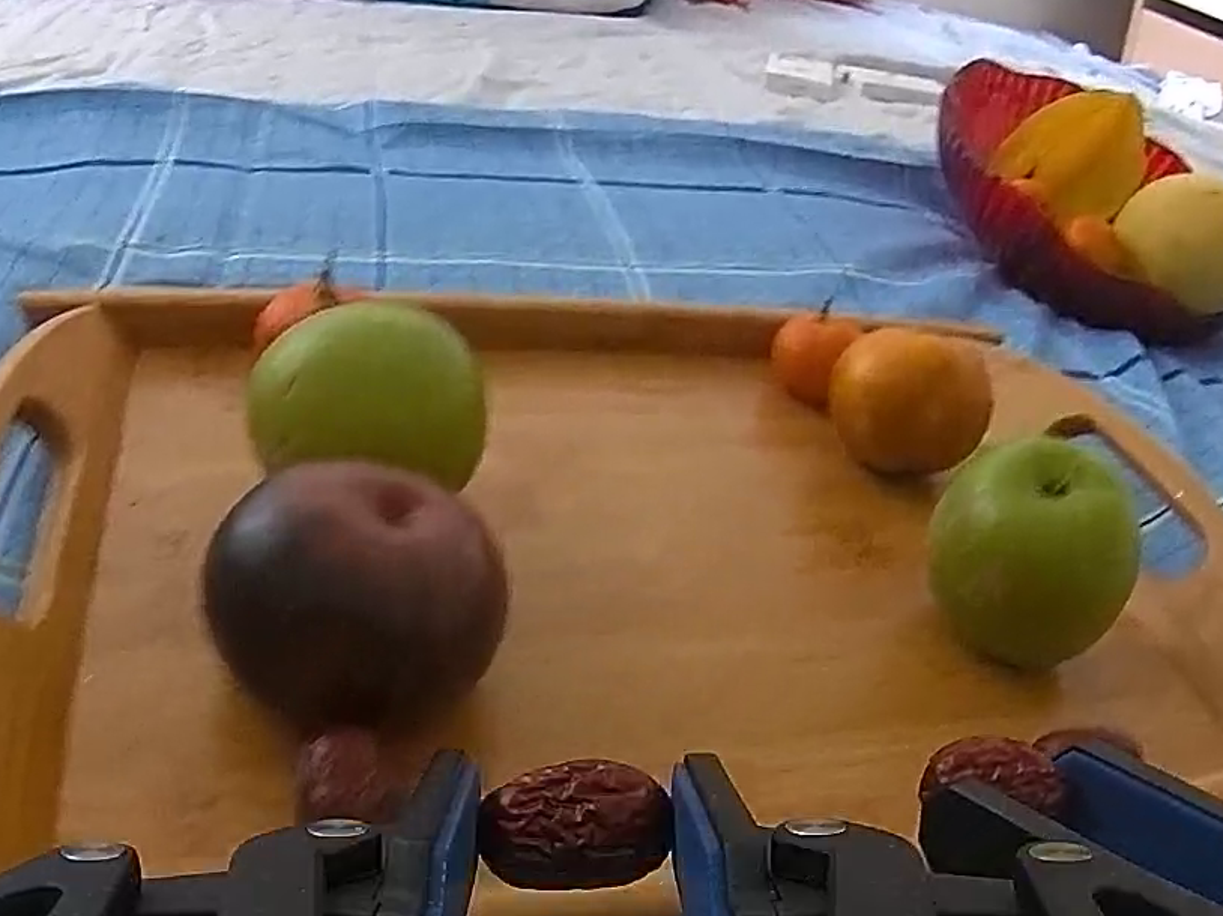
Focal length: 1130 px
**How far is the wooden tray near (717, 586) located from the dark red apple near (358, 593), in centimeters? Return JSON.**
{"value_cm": 12}

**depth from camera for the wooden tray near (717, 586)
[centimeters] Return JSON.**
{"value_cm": 30}

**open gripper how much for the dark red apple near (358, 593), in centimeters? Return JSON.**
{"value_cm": 6}

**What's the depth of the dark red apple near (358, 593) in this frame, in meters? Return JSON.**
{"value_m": 0.21}

